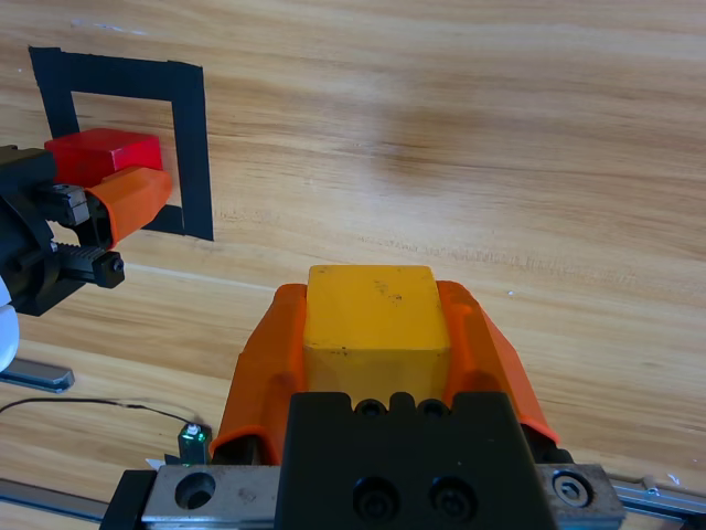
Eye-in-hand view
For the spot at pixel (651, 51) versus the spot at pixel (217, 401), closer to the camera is the spot at pixel (651, 51).
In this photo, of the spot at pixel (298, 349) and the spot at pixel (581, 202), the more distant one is the spot at pixel (581, 202).
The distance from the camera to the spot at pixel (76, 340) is 344 mm.
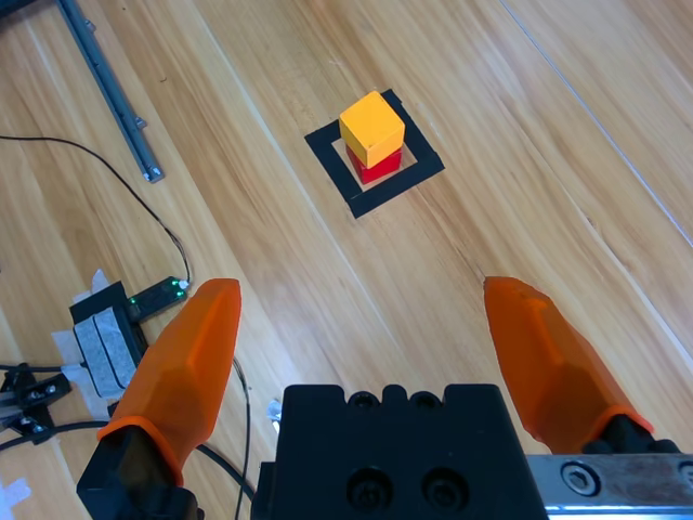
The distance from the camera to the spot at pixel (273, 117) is 437 mm.
